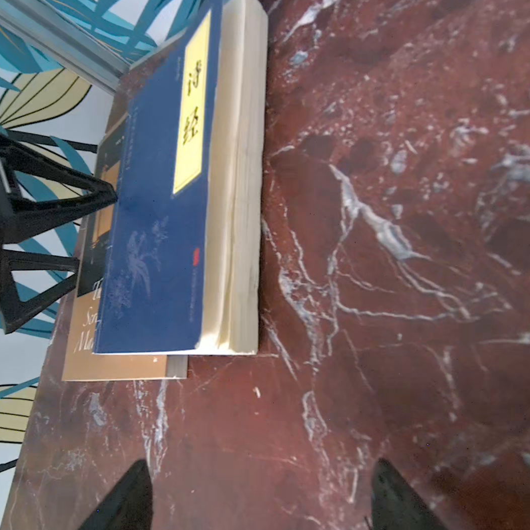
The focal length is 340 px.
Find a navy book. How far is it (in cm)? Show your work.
Pixel: (150, 310)
Opposite edges: (145, 352), (193, 21)
Span in pixels = √((193 - 145)² + (352 - 21)²) = 334 px
True span ≈ 18.4 cm
Distance from the camera = focal length · true span / span in pixels = 340 · 18.4 / 334 = 18.7 cm
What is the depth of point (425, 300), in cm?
11.6
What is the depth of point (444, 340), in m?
0.109
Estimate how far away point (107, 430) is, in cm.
23.9
